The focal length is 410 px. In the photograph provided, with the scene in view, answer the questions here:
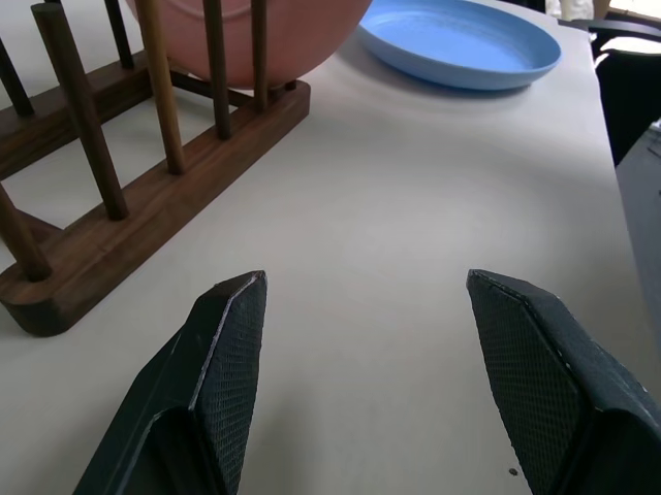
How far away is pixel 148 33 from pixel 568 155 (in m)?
0.275

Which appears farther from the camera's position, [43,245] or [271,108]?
[271,108]

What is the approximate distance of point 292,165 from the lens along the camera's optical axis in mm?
239

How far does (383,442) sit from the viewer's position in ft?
0.436

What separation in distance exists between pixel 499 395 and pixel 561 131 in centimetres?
29.4

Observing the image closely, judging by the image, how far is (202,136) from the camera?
0.705 ft

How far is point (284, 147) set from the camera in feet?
0.823

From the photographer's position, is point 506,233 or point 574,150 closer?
point 506,233

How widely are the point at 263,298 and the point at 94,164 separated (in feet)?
0.298

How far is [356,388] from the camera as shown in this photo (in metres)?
0.145

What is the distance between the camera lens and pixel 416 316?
0.172 meters

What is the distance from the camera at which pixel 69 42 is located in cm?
12.0

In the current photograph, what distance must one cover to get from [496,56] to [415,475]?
0.403 meters

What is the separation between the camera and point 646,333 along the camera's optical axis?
18.1 centimetres

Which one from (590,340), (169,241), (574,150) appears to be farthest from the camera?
(574,150)

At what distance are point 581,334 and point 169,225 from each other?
0.544ft

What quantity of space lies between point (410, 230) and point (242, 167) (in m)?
0.098

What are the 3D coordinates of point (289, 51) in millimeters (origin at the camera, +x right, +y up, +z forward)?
(-24, 113, 230)

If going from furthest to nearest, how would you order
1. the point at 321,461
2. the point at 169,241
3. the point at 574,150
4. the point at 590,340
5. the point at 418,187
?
1. the point at 574,150
2. the point at 418,187
3. the point at 169,241
4. the point at 321,461
5. the point at 590,340

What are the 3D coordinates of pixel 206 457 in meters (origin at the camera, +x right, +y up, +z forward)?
(-0.019, -0.032, 0.062)

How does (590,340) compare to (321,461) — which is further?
(321,461)

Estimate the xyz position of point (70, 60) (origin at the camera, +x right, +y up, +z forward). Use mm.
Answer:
(-79, 58, 122)

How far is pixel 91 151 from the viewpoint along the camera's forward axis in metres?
0.143
